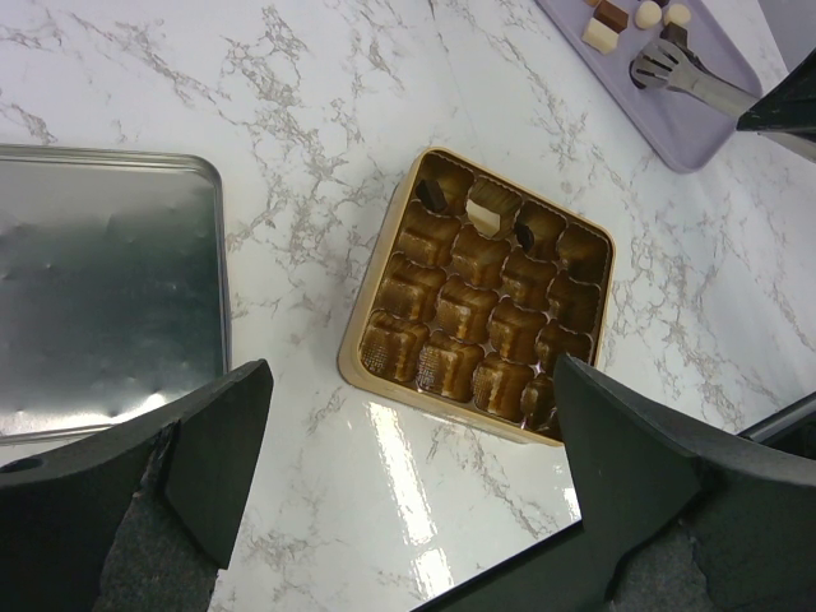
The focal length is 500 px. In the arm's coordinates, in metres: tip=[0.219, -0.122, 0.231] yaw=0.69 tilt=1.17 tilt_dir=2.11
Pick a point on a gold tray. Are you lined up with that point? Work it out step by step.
Gold tray: pixel (463, 321)
Going straight down, the gripper lands at: (307, 412)
Error right in the image ≈ 0.113 m
Error up in the image ≈ 0.070 m
Image right, in the arm's axes = (cos(yaw), sin(yaw)) = (cos(0.69), sin(0.69)) = (0.771, 0.637)
Image up, in the arm's axes = (-sin(yaw), cos(yaw)) = (-0.637, 0.771)
Move = error right × image right + error up × image up = 0.113 × (0.771, 0.637) + 0.070 × (-0.637, 0.771) = (0.043, 0.126) m
New position = tip + move = (0.219, -0.122) + (0.043, 0.126) = (0.262, 0.004) m
Length of the move = √(0.043² + 0.126²) = 0.133 m
Lined up (within 0.02 m)? 0.133 ≥ 0.02, so no
